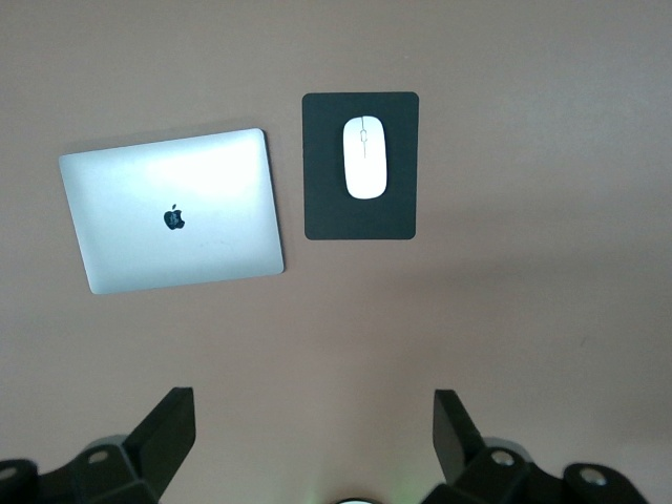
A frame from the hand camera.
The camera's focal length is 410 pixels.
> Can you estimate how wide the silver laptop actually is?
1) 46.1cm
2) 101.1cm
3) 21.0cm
3) 21.0cm
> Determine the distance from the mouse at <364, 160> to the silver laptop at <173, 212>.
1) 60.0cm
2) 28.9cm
2) 28.9cm
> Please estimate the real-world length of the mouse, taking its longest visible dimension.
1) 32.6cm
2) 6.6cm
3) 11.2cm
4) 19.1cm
3) 11.2cm
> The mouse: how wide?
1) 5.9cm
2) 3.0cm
1) 5.9cm
